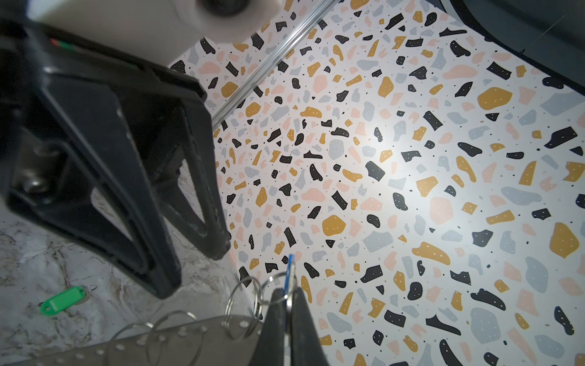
The estimated depth of the spot at [119, 165] from the camera is 3 in.
Measured from the camera, the spot at [526, 112] sits behind the spot at [45, 285] by 7 in.
The distance from the camera to the spot at [104, 337] is 12 in.
The camera is separated from the spot at [470, 113] by 21 in.
